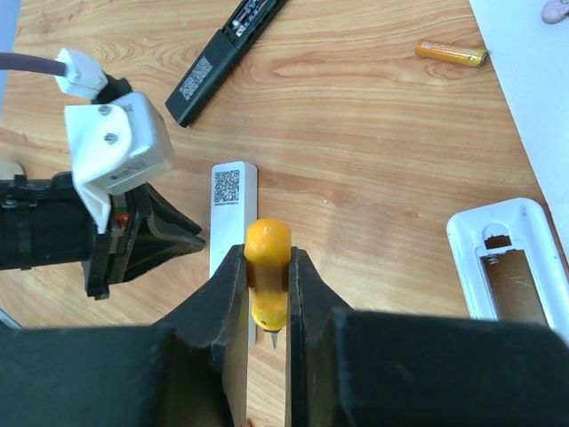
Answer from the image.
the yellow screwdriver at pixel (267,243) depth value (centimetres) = 12.4
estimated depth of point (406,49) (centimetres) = 26.6
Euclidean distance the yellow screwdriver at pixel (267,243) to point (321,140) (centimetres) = 18.6
